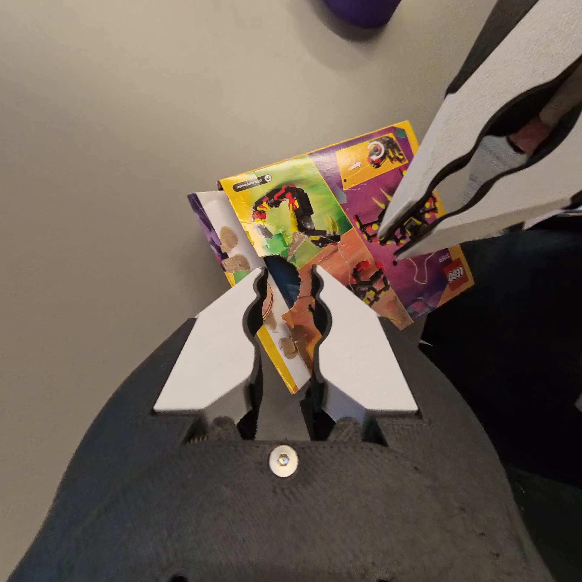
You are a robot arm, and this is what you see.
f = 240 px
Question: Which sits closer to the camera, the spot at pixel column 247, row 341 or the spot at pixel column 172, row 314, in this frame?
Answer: the spot at pixel column 247, row 341

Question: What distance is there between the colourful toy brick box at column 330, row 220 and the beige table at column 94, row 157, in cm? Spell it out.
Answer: seventeen centimetres

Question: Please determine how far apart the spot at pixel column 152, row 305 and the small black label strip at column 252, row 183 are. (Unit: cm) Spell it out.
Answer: eleven centimetres

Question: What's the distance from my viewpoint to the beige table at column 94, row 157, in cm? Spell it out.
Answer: seventeen centimetres

